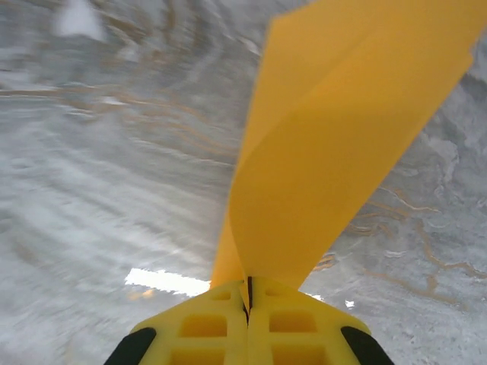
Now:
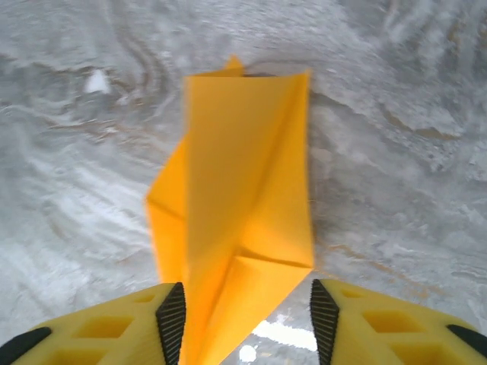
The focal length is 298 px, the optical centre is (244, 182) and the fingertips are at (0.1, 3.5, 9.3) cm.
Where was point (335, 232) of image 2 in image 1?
[457, 247]
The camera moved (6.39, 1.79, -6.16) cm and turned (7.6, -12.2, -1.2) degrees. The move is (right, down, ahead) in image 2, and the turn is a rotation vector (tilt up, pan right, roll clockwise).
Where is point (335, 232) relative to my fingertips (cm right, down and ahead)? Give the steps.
Same point in image 1: (457, 247)
Lens distortion: small
Without the rotation = (457, 247) rotated by (-7.6, 12.2, 1.2) degrees = (584, 316)
Parallax in x = 584 - 335 = 249 px
Pixels from centre = 584 - 244 = 340 px
Depth = (focal length * move right - pixels from centre * move ahead) / parallax = (298 * 6.39 - 340 * (-6.16)) / 249 = (1904.22 - (-2094.4)) / 249 = 3998.62 / 249 = 16.1 cm
Right of the camera = (x - centre x) * depth / focal length = (335 - 244) * 16.1 / 298 = 4.9 cm
Down from the camera = (y - centre y) * depth / focal length = (232 - 182) * 16.1 / 298 = 2.7 cm
From the fingertips = (right, down, depth) - fingertips = (4.9, 2.7, 16.1) - (0.1, 3.5, 9.3) = (4.8, -0.8, 6.8) cm
Between the fingers? no
